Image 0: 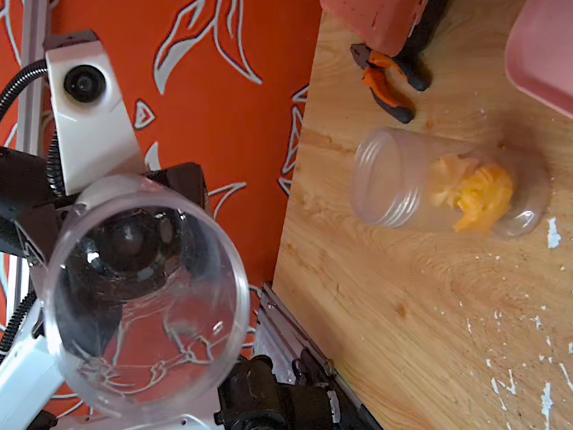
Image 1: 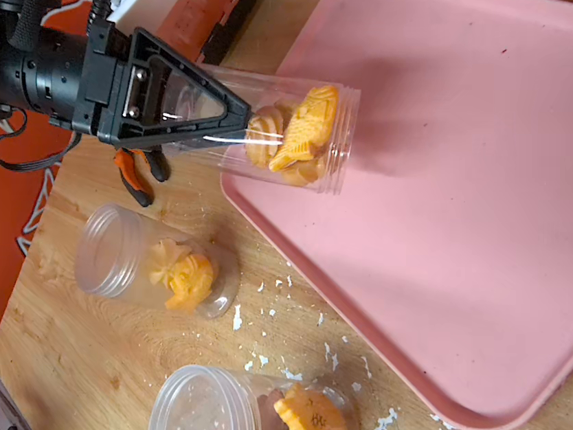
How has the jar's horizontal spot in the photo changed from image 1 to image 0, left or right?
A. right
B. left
A
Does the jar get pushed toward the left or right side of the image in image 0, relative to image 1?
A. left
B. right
B
